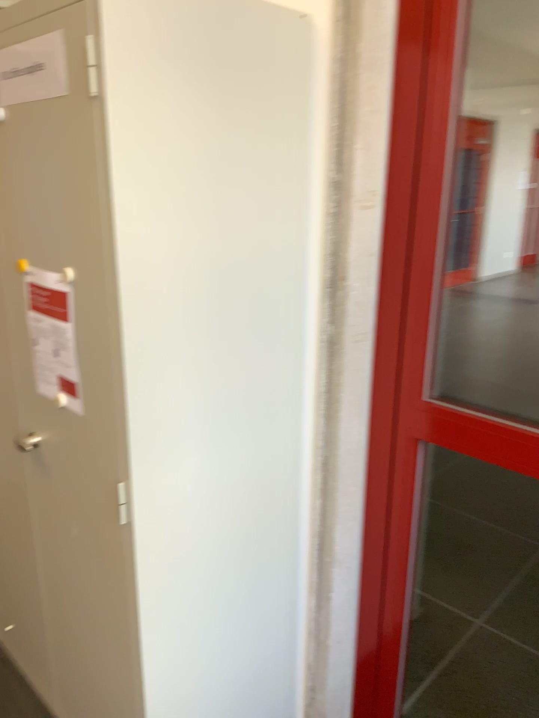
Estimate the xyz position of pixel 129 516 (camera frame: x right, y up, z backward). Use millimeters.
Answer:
(-286, -340, -1228)

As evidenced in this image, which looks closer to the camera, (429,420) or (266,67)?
(266,67)

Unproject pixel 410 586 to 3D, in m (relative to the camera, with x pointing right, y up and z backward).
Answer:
(0.38, -0.63, -1.60)

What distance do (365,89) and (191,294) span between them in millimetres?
577

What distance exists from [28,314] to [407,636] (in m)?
1.72

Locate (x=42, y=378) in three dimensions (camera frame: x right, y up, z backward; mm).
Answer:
(-522, -64, -1378)

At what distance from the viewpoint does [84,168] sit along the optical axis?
1034 millimetres

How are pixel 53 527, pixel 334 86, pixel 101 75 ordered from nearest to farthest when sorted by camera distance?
1. pixel 101 75
2. pixel 334 86
3. pixel 53 527

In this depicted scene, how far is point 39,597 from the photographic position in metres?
1.74

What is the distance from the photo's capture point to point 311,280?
1370 mm

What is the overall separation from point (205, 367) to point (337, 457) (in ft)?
1.46

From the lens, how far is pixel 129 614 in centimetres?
137

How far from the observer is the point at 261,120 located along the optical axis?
1.20 m

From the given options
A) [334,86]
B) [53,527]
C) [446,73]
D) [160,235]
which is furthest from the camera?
[53,527]

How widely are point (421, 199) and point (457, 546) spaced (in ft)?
6.27

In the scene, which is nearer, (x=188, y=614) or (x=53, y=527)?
(x=188, y=614)

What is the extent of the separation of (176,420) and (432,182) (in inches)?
28.3

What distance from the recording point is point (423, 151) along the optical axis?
123 cm

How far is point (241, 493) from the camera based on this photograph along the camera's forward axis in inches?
56.1

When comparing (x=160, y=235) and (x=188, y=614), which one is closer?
(x=160, y=235)

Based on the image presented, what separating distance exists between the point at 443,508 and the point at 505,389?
194 cm

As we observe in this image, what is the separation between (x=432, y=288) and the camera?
130cm

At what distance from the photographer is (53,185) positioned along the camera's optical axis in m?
1.16
